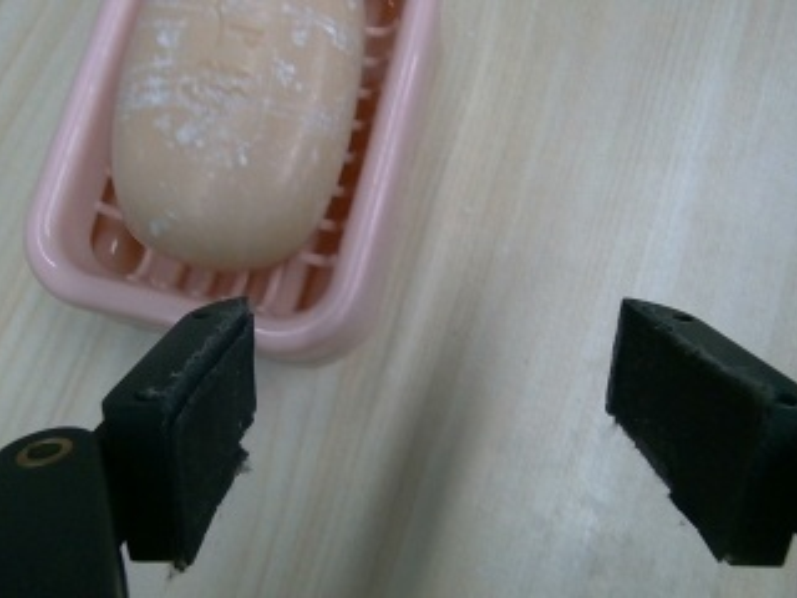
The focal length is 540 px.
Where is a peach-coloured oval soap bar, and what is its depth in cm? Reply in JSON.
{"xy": [240, 68], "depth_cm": 12.2}
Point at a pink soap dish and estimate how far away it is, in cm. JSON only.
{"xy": [337, 307], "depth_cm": 12.6}
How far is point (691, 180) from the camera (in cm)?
16.2
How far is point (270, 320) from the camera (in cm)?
12.7
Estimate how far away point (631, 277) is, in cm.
15.7
